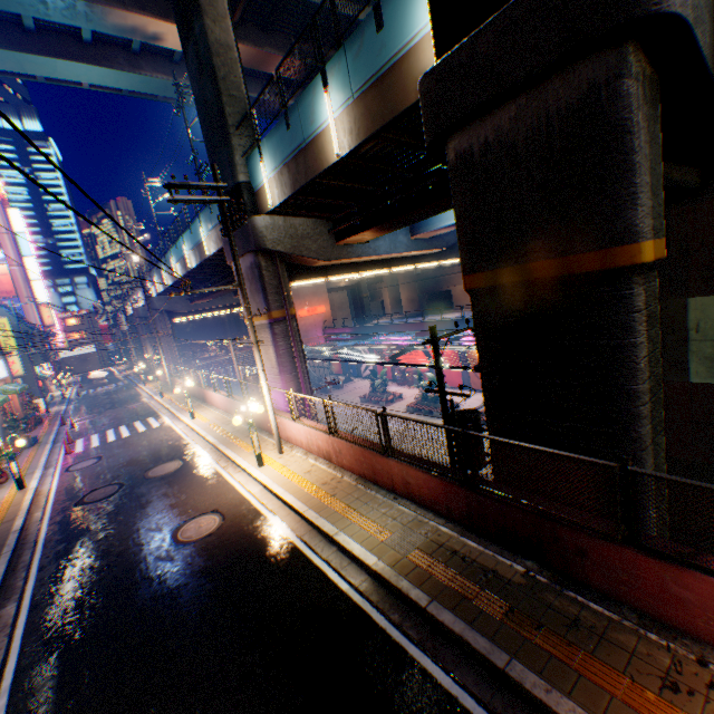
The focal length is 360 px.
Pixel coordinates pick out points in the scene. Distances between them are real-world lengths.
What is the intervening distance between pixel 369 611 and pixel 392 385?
36749 mm

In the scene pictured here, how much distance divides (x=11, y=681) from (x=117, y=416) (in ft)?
74.5

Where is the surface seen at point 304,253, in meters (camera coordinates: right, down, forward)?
(-2.51, -4.89, 16.92)

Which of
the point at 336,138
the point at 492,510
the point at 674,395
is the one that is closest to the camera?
the point at 492,510

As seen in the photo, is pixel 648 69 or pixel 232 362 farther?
pixel 232 362

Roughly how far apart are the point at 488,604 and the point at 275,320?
45.3 feet

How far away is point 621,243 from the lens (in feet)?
18.1

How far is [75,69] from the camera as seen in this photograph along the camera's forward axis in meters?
23.7

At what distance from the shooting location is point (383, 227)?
1577 centimetres

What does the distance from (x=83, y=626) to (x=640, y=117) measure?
13.1 metres

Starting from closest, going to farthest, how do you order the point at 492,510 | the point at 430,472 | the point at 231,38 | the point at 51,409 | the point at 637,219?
the point at 637,219 < the point at 492,510 < the point at 430,472 < the point at 231,38 < the point at 51,409

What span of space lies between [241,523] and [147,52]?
108ft

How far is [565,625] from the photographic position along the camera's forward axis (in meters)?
5.09

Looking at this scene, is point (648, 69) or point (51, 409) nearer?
point (648, 69)

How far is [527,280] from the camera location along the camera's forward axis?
266 inches

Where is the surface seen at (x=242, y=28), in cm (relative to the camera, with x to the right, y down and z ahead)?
(-780, -2242, 2436)

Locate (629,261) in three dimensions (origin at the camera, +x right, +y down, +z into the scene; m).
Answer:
(4.23, -1.48, 5.53)

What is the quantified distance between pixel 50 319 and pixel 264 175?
5845 cm

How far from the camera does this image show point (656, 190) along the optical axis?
5781 mm

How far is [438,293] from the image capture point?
2512 inches

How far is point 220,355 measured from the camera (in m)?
50.5

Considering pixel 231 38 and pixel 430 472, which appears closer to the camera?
pixel 430 472

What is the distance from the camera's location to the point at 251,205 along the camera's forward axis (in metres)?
16.0
